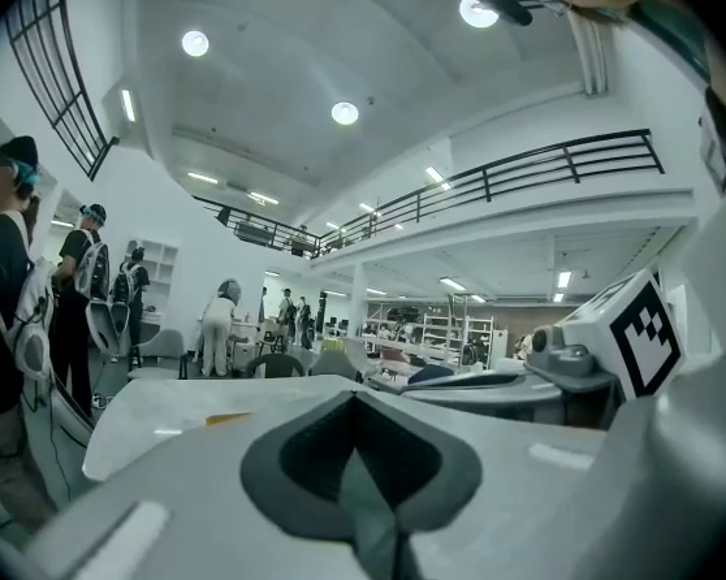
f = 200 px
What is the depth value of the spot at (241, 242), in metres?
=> 3.42
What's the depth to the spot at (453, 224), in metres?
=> 2.62
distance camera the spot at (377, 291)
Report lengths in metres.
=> 5.63
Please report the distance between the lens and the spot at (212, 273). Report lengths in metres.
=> 2.97
